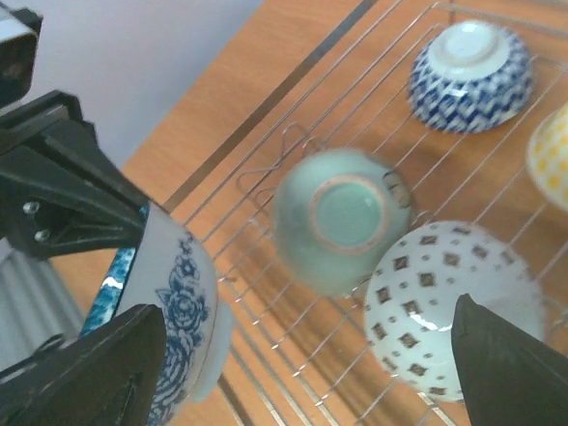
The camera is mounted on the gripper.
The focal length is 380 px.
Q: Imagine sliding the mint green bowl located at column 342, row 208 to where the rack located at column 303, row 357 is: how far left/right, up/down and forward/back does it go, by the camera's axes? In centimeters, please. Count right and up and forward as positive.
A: (-2.6, -13.7, 8.5)
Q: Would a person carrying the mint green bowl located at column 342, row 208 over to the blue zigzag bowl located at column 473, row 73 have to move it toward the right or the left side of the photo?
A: right
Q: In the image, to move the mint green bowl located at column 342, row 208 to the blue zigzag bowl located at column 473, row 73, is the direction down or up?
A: up
